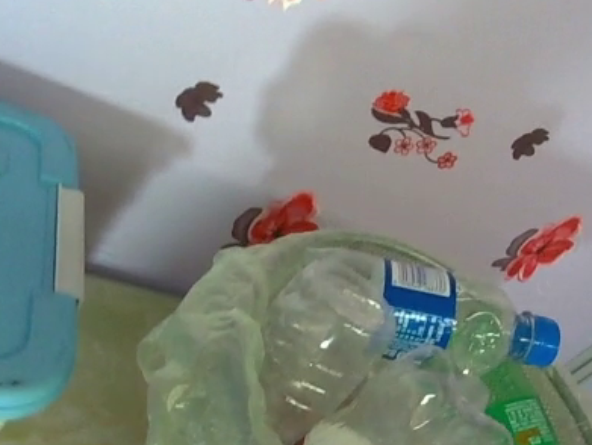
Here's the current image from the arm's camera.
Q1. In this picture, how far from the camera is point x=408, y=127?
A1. ~57.0 cm

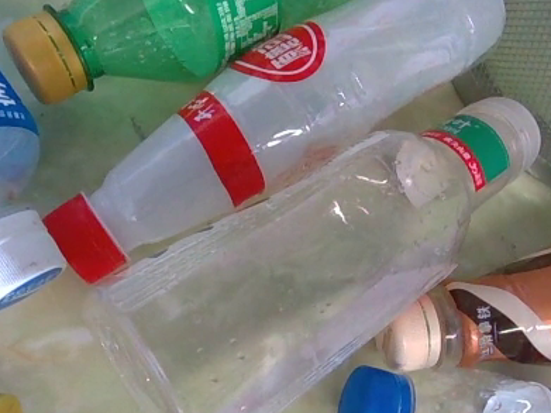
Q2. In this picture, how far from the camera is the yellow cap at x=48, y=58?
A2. ~19.0 cm

